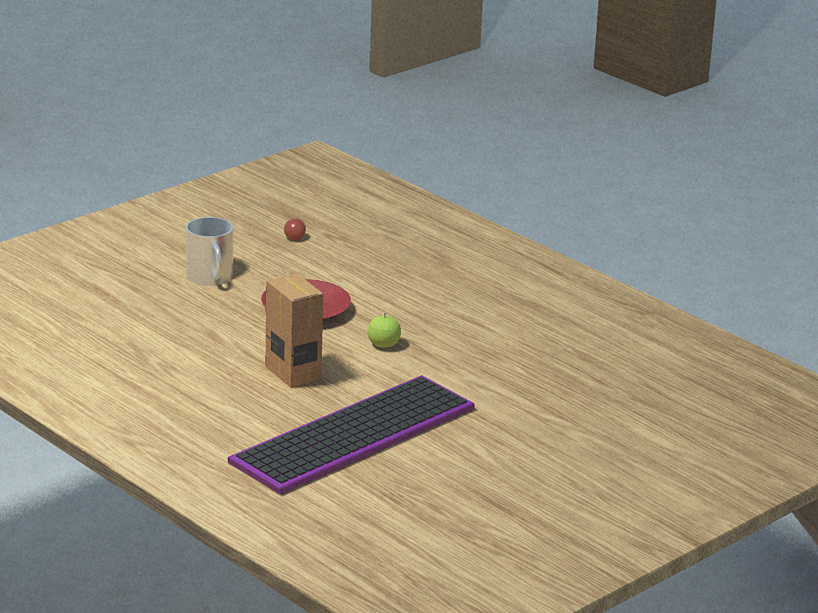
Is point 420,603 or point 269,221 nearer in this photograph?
point 420,603

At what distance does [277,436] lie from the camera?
158.56 inches

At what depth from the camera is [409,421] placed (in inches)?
160.73

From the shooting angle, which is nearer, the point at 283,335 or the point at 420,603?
the point at 420,603

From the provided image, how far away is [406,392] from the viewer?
417.0cm

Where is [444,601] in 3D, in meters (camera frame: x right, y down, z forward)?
(0.053, 0.438, 3.637)

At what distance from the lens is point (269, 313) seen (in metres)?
4.210

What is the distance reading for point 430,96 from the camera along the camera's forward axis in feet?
24.577

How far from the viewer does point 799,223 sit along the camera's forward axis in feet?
22.170

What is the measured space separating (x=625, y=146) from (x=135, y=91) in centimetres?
149.5

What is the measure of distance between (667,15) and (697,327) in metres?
3.133

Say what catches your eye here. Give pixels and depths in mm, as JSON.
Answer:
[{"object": "box", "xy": [294, 330], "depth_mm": 4156}, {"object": "keyboard", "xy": [350, 434], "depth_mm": 4035}]

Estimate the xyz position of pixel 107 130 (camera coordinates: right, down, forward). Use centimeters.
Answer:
(-88.0, -51.4, 716.0)

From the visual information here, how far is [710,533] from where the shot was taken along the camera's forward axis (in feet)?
12.577

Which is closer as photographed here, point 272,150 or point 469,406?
point 469,406

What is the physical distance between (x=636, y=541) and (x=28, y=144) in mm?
3649

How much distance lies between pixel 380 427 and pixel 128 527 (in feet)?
4.349

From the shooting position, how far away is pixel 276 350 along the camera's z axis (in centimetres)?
421.8
